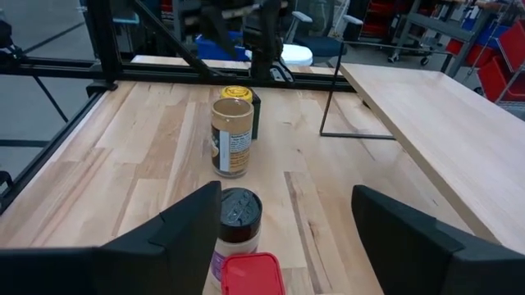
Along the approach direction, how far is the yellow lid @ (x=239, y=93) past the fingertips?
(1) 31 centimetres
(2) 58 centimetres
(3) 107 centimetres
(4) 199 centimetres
(1)
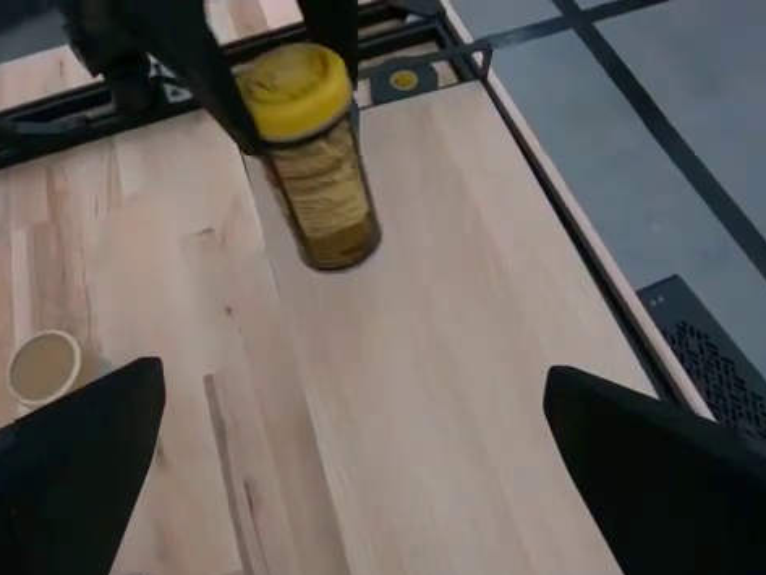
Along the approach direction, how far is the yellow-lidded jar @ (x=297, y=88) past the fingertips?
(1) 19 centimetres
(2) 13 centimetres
(2)
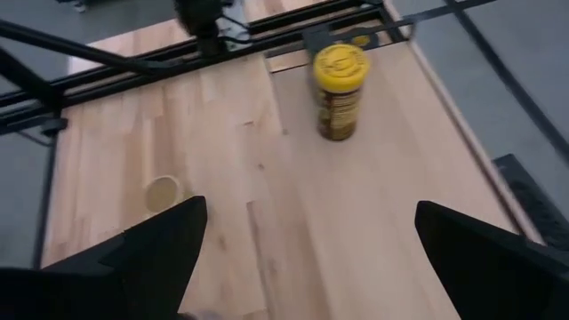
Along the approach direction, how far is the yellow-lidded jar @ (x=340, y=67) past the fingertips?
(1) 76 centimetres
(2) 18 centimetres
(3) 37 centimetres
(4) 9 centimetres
(2)
